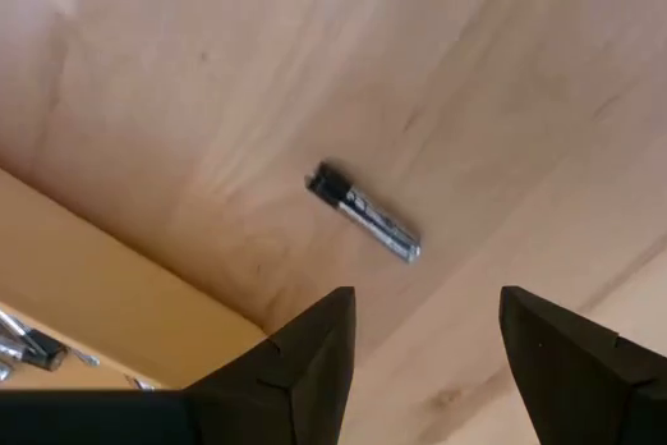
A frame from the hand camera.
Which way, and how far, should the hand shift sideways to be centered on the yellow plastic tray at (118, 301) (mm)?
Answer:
99 mm to the left
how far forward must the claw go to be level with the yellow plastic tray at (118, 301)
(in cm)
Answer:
~2.2 cm
